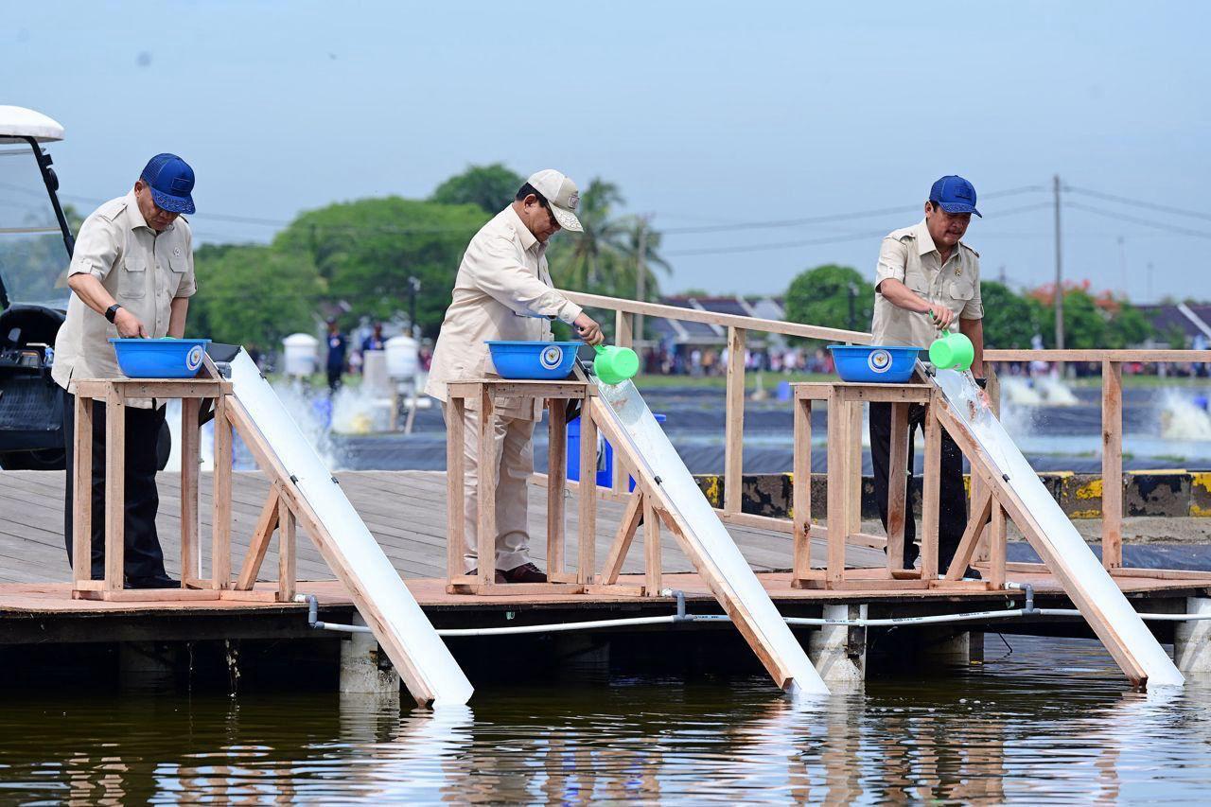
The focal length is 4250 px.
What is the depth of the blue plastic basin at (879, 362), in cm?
1726.6
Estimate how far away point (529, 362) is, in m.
16.203
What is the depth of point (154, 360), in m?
15.125
